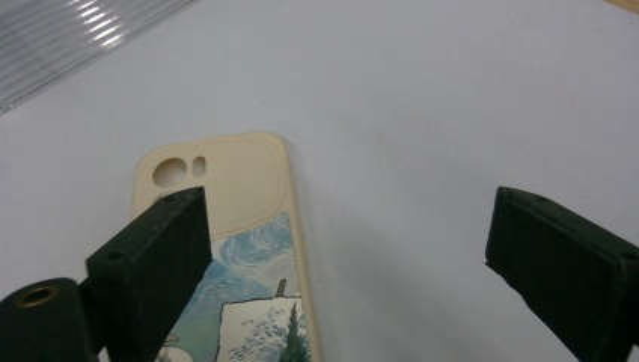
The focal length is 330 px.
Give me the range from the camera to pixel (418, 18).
Roughly 24.5 cm.
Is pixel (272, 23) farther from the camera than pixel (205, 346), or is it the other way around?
Pixel (272, 23).
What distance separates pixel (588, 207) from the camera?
Roughly 17.3 cm.
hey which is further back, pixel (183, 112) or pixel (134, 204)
Pixel (183, 112).
